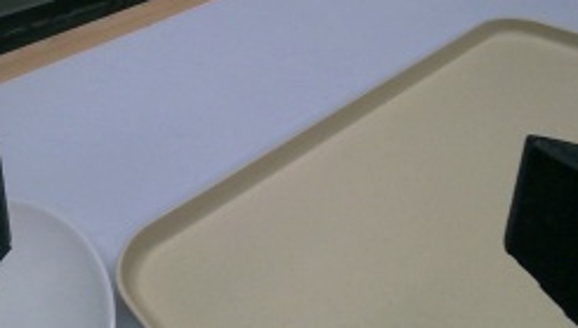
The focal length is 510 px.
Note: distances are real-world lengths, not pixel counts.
dist the spot at pixel (425, 81) to the spot at pixel (473, 156)? About 8.3cm.
How long would a straight line from the spot at pixel (36, 274) to the spot at pixel (147, 164) be? About 9.6cm.
Find the depth of the spot at pixel (456, 8). About 48.5cm.
